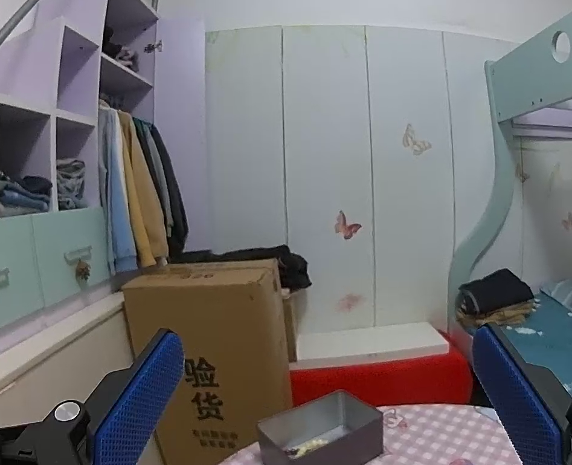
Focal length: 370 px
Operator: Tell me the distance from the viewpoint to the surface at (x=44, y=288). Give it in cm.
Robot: 84 cm
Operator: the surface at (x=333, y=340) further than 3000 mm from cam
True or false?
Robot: false
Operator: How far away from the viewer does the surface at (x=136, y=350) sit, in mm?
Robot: 1061 mm
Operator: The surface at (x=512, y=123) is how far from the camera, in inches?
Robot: 62 in
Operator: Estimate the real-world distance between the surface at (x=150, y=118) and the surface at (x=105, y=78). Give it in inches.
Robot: 13 in
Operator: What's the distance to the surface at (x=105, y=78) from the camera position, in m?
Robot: 1.34 m
